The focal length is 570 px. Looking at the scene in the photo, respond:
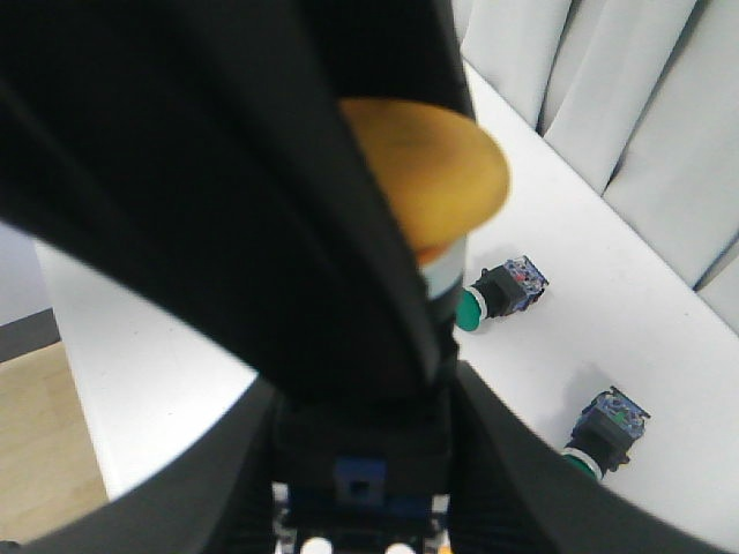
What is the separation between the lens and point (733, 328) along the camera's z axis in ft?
1.581

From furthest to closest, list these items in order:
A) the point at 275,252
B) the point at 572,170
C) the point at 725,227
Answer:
1. the point at 572,170
2. the point at 725,227
3. the point at 275,252

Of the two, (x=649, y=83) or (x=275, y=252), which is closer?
(x=275, y=252)

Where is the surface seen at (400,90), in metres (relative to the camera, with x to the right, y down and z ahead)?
(0.005, -0.024, 0.078)

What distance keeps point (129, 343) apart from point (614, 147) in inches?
17.31

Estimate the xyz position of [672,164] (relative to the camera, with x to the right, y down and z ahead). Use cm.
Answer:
(24.8, -8.0, 46.4)

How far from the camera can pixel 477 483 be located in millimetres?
72

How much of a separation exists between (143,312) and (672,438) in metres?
0.419

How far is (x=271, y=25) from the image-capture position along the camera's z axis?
0.041 metres

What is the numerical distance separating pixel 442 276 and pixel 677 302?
491mm

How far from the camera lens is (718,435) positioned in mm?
434

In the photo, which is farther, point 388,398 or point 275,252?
point 388,398

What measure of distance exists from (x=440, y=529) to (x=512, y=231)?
0.487 meters

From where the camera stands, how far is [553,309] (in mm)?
484

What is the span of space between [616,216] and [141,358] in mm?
441

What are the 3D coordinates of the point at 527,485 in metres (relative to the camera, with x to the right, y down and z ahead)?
(0.020, 0.028, 0.071)

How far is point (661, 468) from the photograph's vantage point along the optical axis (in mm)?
417

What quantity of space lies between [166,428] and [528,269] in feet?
0.995

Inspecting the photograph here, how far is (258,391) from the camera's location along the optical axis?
0.328 feet

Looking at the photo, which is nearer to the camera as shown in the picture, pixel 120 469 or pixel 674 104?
pixel 120 469

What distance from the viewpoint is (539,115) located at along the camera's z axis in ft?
1.943

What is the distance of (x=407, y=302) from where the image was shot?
0.065 meters

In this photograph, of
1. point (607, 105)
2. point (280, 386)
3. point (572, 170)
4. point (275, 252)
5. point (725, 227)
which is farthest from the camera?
point (572, 170)
